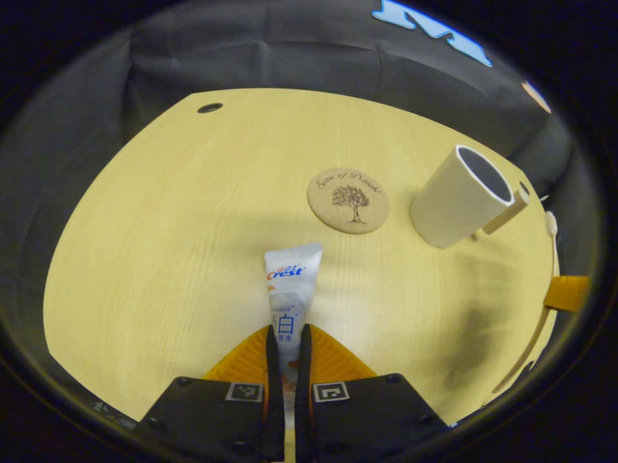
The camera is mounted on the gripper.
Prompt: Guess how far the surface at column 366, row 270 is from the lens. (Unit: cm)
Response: 18.5

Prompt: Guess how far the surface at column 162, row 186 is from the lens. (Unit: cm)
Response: 20.6

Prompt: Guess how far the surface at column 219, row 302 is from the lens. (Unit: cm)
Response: 15.2

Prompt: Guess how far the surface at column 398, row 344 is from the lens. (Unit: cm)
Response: 15.0

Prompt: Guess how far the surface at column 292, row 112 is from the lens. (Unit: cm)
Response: 31.9

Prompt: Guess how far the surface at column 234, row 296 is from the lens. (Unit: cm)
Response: 15.7

